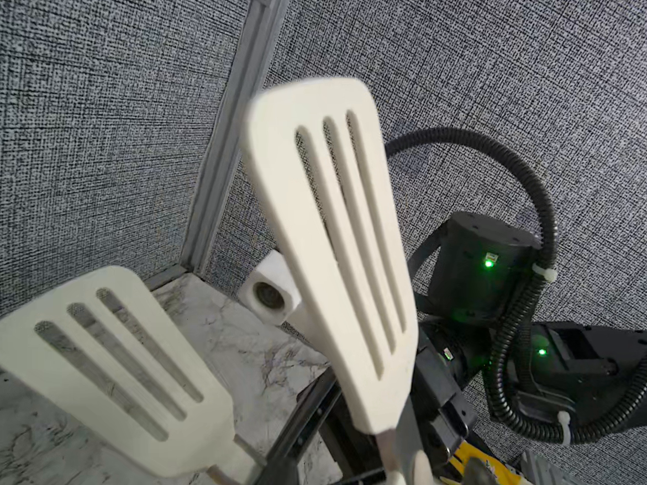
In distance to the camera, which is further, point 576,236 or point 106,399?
point 576,236

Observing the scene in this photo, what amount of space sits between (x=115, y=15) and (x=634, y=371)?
20.84 inches

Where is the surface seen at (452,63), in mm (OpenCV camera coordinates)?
(185, -235, 515)

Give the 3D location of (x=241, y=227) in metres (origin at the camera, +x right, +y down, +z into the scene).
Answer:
(-0.137, -0.022, 0.679)

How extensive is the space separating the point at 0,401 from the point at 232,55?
477mm

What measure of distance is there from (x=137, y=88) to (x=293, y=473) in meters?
0.48

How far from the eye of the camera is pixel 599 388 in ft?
0.70

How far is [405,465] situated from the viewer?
4.41 inches

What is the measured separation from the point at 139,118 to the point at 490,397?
0.48 m

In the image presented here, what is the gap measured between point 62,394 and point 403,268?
0.12m

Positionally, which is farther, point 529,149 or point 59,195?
point 529,149

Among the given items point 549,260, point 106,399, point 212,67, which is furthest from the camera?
point 212,67

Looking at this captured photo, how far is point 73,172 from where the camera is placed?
45.0cm

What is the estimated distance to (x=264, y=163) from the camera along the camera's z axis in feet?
0.23

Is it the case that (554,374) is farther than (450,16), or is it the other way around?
(450,16)

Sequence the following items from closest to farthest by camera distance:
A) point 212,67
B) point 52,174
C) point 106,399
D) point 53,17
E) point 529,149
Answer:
point 106,399 < point 53,17 < point 52,174 < point 529,149 < point 212,67

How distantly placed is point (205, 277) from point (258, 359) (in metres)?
0.23

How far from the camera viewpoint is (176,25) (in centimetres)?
47.0

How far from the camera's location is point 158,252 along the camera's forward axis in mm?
648

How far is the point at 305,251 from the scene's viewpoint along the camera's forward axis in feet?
0.25

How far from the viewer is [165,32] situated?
463 millimetres

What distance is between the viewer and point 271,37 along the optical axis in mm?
586

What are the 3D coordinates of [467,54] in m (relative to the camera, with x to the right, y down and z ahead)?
(0.203, -0.244, 0.505)
